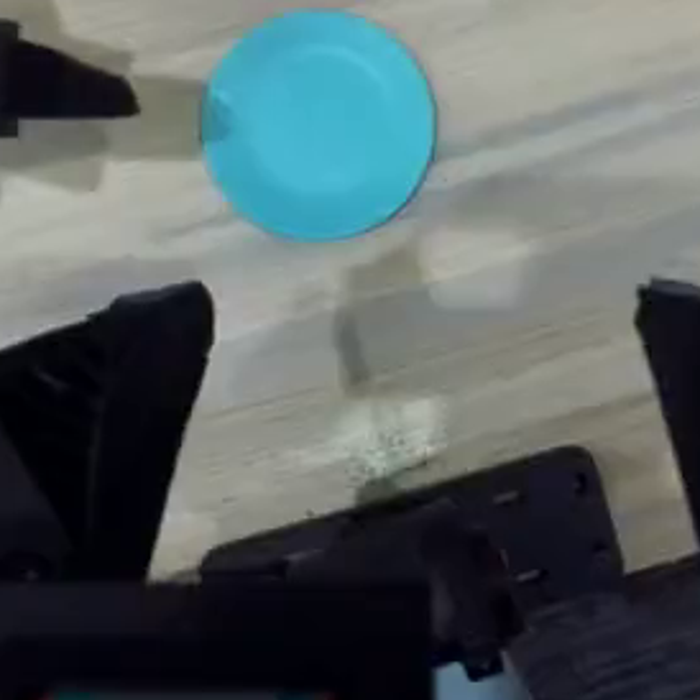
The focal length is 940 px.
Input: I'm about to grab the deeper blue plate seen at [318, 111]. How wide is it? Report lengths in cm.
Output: Somewhere near 11.5 cm.
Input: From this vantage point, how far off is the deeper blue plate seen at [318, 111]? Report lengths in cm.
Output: I'd estimate 46.5 cm.
